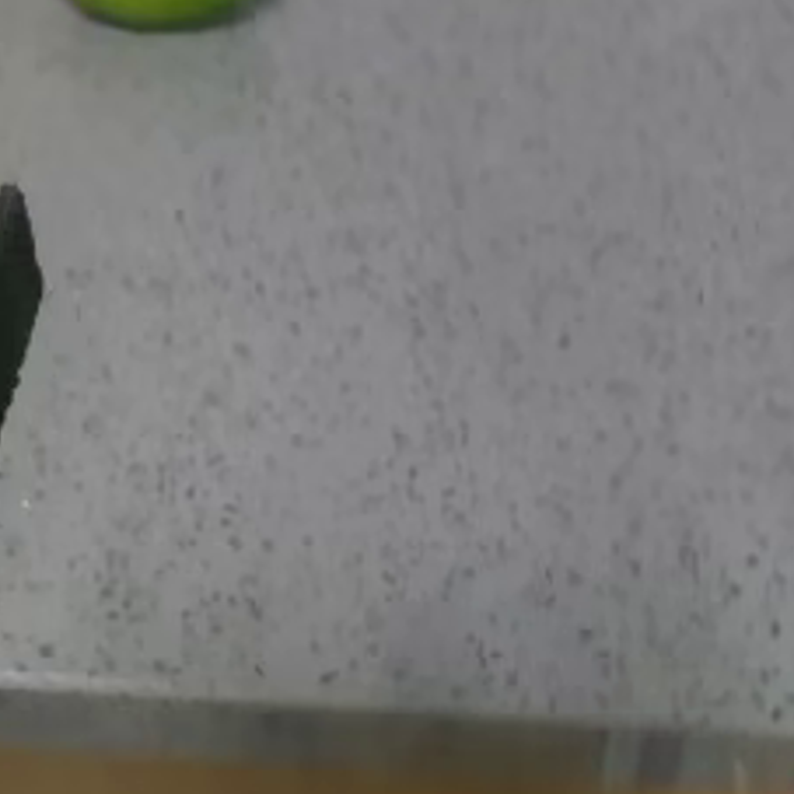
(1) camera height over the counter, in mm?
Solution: 258
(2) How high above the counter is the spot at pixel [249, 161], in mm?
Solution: 0
